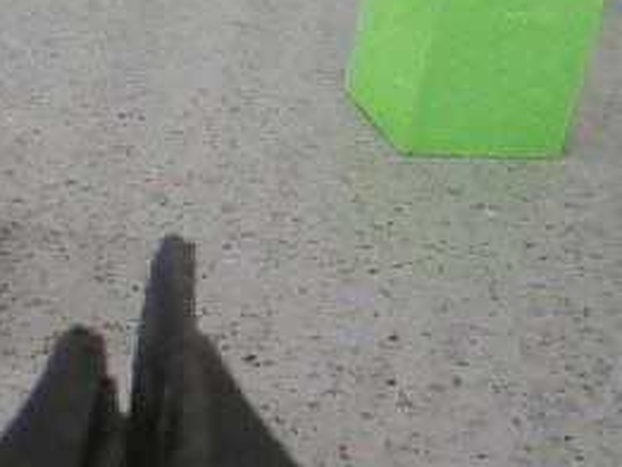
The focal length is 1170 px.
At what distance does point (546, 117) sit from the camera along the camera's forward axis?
16.66 inches

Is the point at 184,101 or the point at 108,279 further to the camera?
the point at 184,101

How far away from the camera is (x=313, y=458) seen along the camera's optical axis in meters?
0.254

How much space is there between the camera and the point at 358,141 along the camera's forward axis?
415 mm

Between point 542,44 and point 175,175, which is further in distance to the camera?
point 542,44

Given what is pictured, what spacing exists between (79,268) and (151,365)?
192 millimetres

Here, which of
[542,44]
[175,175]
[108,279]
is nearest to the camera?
[108,279]

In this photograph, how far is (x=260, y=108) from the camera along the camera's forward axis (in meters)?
0.429

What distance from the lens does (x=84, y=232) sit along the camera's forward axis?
32.2 cm

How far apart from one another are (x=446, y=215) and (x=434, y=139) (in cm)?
4.8

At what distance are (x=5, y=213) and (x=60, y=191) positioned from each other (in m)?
0.022

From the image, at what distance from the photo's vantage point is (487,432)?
27.6 cm

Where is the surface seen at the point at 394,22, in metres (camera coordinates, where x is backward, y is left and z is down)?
(-0.419, -0.029, -0.075)

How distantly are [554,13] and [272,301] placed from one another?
6.29 inches

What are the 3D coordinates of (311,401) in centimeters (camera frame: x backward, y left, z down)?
(-27.3, 0.0, 3.8)

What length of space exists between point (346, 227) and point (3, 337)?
0.398 ft

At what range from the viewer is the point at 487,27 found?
0.398 m

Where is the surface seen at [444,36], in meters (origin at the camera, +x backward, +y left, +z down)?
(-0.395, -0.044, -0.066)

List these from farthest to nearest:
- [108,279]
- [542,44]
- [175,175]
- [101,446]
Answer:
[542,44], [175,175], [108,279], [101,446]

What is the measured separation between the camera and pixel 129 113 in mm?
403

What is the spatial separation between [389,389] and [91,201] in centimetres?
10.9

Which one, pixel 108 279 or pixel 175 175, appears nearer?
pixel 108 279

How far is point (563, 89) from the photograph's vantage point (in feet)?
1.375
